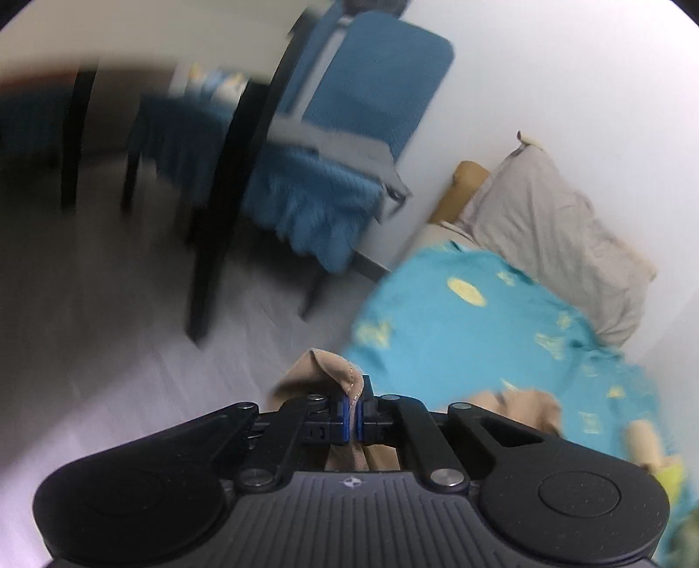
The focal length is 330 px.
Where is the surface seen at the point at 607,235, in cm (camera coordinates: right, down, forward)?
(74.1, -20.4, 71.7)

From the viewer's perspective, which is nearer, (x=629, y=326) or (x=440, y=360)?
(x=440, y=360)

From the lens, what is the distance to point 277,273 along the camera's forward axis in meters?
0.99

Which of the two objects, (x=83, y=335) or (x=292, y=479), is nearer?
(x=292, y=479)

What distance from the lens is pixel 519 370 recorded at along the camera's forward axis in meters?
0.38

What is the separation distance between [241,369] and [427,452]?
681 mm

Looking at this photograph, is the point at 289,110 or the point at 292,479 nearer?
the point at 292,479

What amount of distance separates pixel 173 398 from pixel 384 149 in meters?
0.85

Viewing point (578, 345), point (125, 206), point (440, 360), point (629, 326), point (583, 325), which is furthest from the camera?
point (125, 206)

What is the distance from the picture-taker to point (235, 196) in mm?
498

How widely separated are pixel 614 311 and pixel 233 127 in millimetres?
1019

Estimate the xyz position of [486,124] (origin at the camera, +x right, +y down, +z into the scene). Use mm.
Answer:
(421, -570, 849)

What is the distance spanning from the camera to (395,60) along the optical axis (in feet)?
2.68

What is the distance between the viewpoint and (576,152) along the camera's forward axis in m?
0.76

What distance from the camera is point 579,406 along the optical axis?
1.202 feet

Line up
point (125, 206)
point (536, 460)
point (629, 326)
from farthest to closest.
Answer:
1. point (125, 206)
2. point (629, 326)
3. point (536, 460)

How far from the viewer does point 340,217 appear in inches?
29.27

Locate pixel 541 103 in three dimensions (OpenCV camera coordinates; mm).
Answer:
(589, -630, 745)

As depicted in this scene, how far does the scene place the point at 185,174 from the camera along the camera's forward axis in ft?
2.55

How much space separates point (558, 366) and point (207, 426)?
19.65 inches

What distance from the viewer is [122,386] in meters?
0.52

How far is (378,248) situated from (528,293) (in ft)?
2.13

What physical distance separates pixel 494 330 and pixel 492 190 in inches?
20.69
